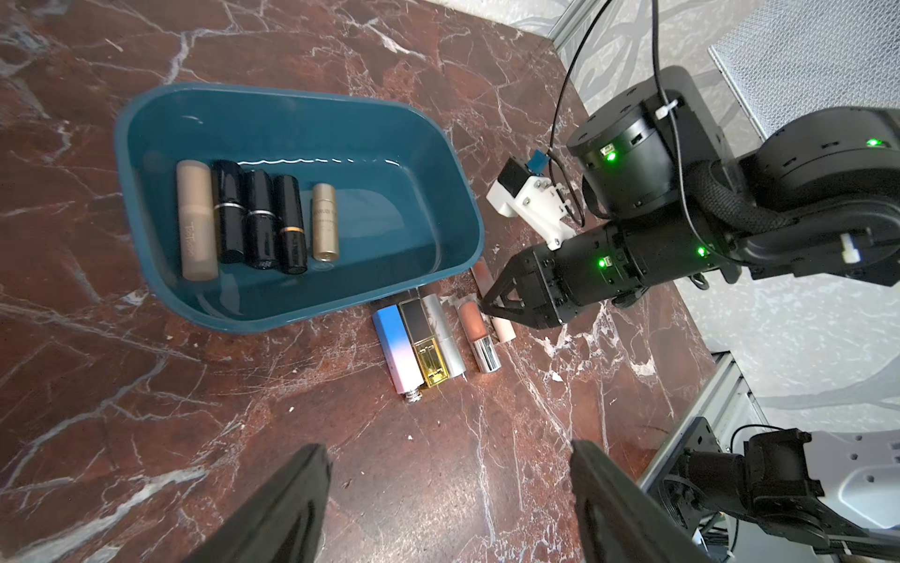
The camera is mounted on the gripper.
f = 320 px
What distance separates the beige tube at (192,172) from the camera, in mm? 233 mm
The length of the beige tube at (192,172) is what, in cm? 9 cm
